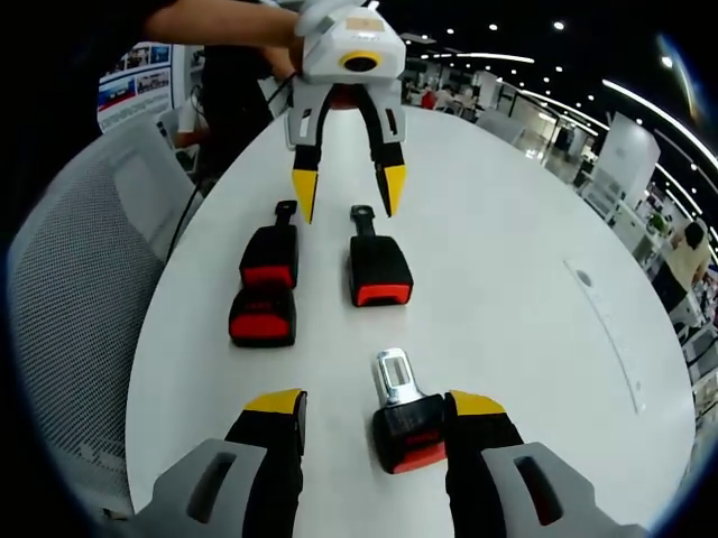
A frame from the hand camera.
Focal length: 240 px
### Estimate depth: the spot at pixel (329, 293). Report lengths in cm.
21.7 cm.

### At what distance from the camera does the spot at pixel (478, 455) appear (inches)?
2.0 in.

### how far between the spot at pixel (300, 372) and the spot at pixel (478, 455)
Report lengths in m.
0.142 m.

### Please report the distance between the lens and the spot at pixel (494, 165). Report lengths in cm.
57.5 cm.

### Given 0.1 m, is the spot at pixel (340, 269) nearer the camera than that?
No.

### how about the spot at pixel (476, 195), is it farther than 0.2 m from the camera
Yes.

